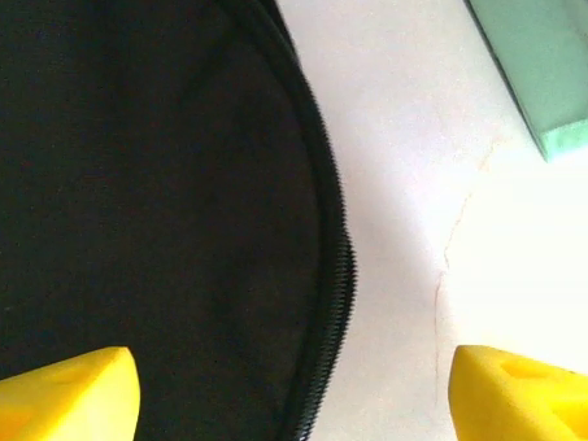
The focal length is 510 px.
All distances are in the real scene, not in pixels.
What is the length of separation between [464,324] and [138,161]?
0.24m

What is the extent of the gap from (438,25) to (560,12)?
7.9 cm

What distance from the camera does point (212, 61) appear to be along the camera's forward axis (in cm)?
17.7

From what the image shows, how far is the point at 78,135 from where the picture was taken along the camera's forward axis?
154mm

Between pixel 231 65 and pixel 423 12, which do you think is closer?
pixel 231 65

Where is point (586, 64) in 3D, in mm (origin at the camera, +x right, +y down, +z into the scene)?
(197, -106, 338)

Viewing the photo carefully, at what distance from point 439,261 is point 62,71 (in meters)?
0.24

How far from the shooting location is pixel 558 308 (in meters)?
0.38

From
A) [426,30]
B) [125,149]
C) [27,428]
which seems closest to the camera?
[27,428]

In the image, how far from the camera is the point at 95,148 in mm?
156

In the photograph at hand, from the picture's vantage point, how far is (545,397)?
2.87 inches

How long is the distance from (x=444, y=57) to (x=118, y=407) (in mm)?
327

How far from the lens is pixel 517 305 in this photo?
353mm

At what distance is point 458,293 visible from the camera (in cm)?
32.2

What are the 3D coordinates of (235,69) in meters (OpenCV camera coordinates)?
(-0.021, -0.054, 0.177)

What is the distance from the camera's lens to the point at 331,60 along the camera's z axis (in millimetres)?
290

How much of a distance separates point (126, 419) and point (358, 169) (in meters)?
0.22

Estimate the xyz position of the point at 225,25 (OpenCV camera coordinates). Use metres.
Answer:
(-0.025, -0.071, 0.181)

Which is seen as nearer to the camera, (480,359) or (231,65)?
(480,359)

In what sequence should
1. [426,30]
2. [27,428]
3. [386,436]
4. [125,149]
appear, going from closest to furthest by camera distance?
[27,428] → [125,149] → [386,436] → [426,30]

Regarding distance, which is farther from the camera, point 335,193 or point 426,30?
point 426,30

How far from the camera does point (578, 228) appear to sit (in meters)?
0.41

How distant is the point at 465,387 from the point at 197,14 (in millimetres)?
149
